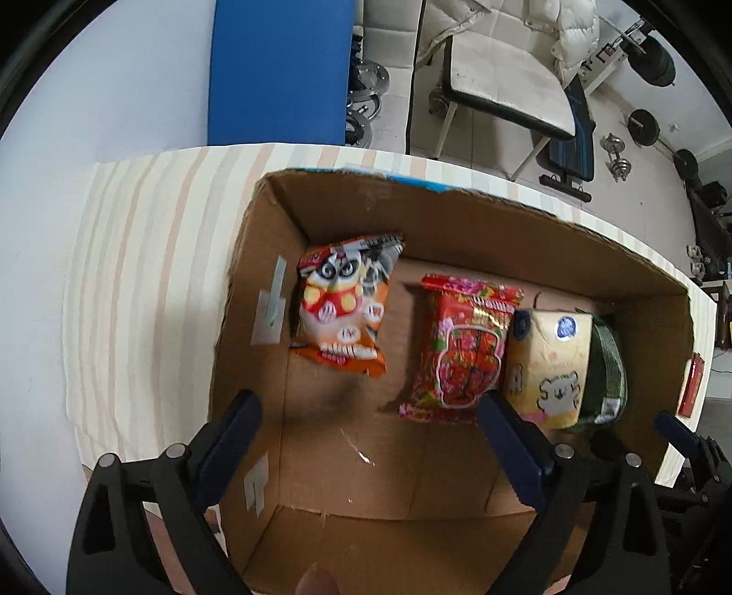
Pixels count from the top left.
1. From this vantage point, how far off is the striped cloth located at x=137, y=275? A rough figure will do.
Around 8 inches
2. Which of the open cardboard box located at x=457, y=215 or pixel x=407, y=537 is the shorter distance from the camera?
The open cardboard box located at x=457, y=215
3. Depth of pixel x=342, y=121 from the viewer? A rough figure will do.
Around 18 inches
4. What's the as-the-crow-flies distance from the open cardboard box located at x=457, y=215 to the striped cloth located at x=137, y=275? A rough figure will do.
Around 11 inches
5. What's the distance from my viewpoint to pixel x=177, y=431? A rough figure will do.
Around 8 inches
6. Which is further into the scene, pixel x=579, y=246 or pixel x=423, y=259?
Pixel x=423, y=259
